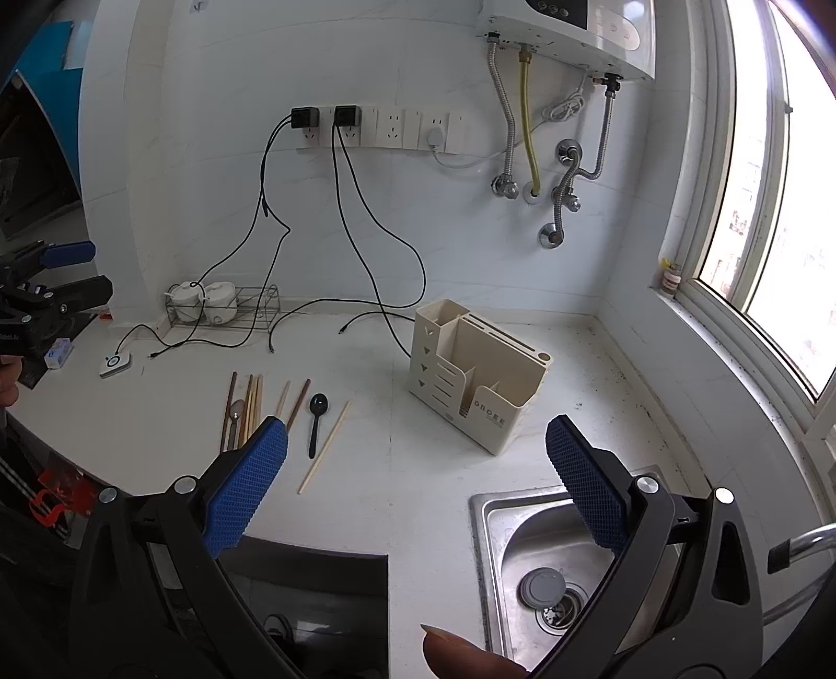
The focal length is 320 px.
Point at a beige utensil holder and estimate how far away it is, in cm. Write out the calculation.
Position in the image: (471, 371)
Edge pixels: (413, 343), (526, 406)
Size in pixels = √((526 - 413)² + (406 - 343)²) = 129 px
Real size ≈ 20.6 cm
Depth = focal length × real size / size in pixels = 320 × 20.6 / 129 = 51.1 cm
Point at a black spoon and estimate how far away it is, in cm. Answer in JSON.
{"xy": [317, 404], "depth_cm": 52.4}
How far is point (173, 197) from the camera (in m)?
0.588
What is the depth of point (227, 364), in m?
0.593
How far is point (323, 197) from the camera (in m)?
0.635
